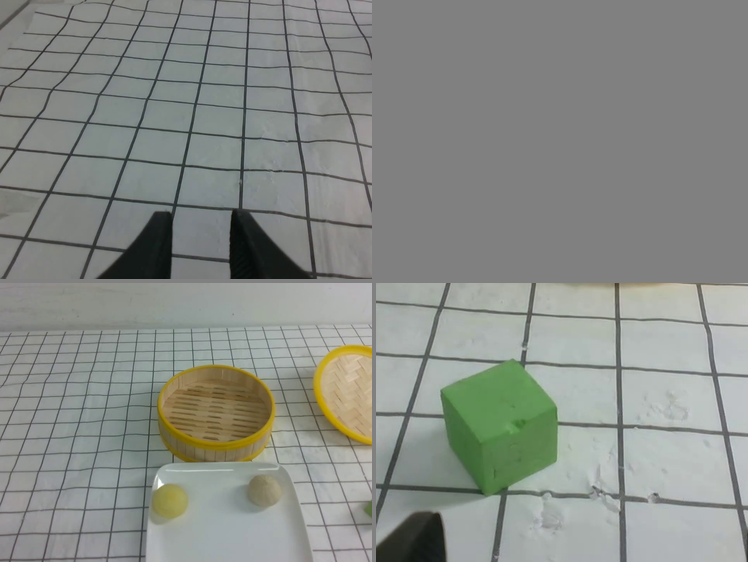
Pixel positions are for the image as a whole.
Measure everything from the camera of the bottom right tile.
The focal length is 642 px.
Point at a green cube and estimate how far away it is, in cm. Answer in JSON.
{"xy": [500, 426], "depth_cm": 24.2}
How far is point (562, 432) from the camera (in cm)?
28.8
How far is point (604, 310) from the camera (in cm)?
35.5
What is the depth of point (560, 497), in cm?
26.2
